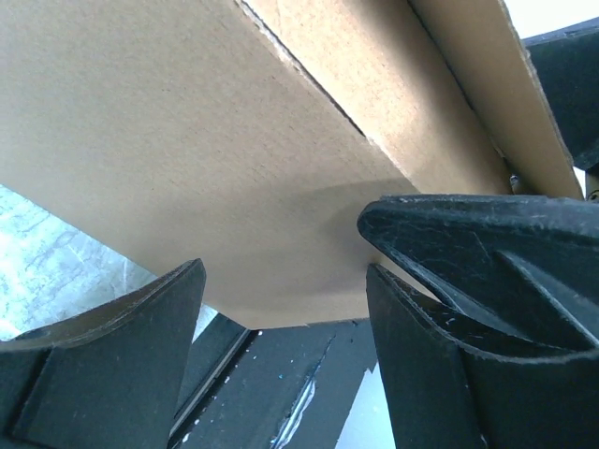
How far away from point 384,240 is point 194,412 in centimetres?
19.3

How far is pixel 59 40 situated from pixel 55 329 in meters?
0.075

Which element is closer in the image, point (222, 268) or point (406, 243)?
point (406, 243)

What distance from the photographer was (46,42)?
9.9 centimetres

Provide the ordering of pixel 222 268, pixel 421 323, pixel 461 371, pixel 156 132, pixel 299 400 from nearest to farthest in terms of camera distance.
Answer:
pixel 461 371, pixel 421 323, pixel 156 132, pixel 222 268, pixel 299 400

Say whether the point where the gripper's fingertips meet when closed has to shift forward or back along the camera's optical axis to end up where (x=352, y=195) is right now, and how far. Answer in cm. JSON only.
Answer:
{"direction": "back", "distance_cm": 3.6}

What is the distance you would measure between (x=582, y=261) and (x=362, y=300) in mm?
102

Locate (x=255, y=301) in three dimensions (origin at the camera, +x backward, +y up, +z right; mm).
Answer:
(-200, -41, -23)

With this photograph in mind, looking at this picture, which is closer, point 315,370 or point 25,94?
point 25,94

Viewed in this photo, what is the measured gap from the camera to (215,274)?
0.614 feet

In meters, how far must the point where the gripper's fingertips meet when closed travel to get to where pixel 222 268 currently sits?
0.044

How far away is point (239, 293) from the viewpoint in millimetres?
199

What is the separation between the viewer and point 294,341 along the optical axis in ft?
0.957

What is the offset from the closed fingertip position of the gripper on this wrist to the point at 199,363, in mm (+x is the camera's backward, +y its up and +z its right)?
(-89, -72, -58)

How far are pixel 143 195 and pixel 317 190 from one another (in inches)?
2.97

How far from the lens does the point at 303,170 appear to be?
0.363 ft

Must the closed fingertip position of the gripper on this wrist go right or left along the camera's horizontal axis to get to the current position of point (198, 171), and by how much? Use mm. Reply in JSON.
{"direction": "left", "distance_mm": 28}

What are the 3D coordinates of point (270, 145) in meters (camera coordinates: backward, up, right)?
(-0.106, 0.024, -0.008)

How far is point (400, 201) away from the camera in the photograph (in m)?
0.093

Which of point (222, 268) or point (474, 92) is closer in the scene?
point (474, 92)

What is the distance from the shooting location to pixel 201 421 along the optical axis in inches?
8.94

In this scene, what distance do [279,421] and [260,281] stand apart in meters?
0.143

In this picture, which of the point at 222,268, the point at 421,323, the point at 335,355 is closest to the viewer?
the point at 421,323

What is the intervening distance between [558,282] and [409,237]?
0.109 ft

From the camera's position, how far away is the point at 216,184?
0.128 meters

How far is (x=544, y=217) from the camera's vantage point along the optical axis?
2.89 inches

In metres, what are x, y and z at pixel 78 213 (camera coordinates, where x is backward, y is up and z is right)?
(-0.182, 0.007, -0.110)
